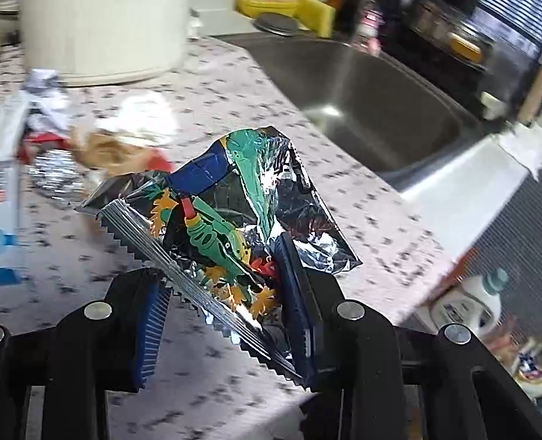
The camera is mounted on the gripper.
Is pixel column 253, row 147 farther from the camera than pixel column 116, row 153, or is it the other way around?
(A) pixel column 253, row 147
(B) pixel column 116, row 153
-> (B) pixel column 116, row 153
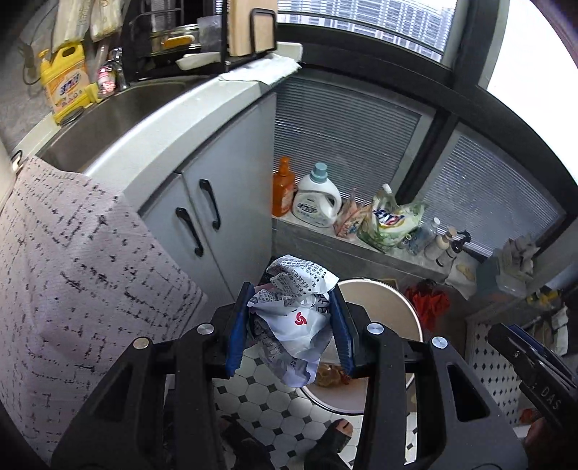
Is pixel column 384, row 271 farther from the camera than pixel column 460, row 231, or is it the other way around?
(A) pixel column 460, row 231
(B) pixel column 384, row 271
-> (B) pixel column 384, row 271
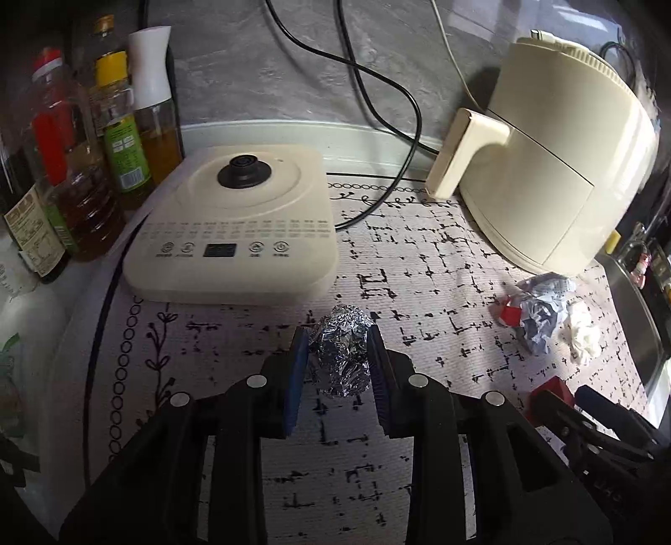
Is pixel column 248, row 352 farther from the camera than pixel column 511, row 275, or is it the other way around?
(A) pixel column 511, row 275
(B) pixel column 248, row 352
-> (A) pixel column 511, row 275
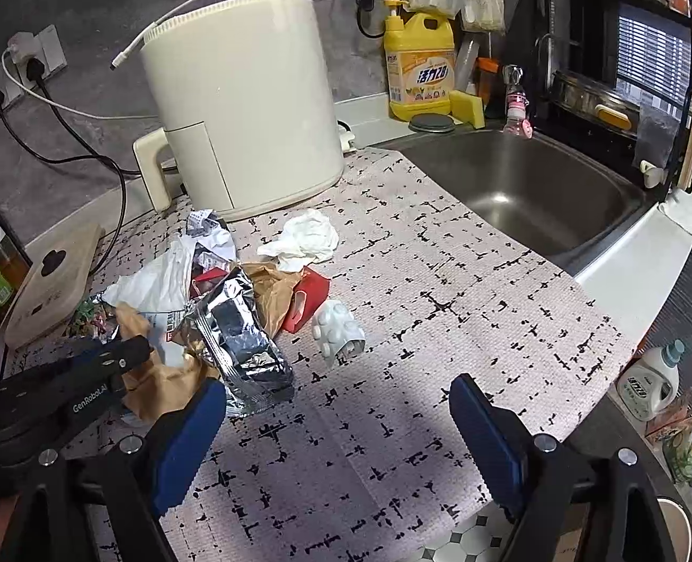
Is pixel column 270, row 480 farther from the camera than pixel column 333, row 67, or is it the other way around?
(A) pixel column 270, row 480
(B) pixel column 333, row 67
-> (B) pixel column 333, row 67
